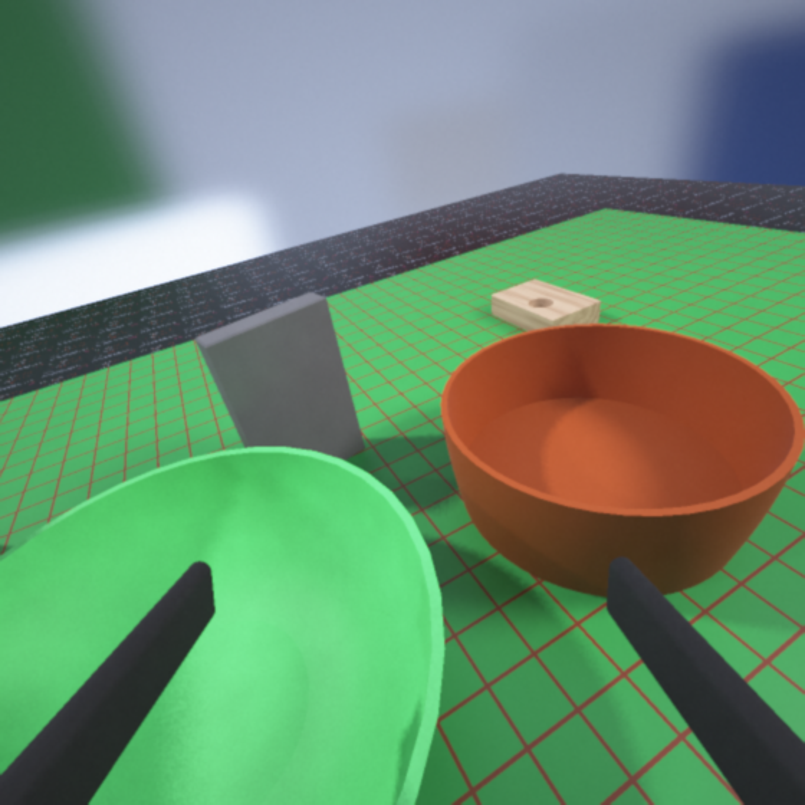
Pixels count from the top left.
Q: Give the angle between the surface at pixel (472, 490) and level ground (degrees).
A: 84
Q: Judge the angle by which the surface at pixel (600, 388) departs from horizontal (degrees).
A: 82
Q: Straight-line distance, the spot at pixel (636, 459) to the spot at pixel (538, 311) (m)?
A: 0.155
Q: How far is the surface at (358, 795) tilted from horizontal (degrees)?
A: 43
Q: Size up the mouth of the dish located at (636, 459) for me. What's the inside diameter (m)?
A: 0.124
